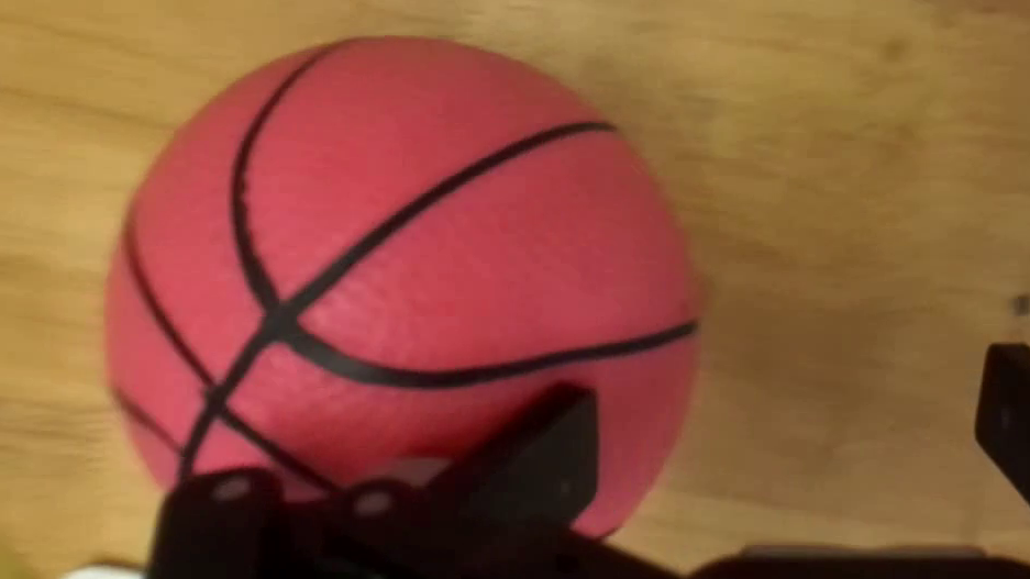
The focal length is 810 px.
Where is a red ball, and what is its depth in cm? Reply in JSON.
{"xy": [400, 253], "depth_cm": 12.4}
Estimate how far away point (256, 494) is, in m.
0.099
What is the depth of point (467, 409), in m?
0.126
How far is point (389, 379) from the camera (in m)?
0.123
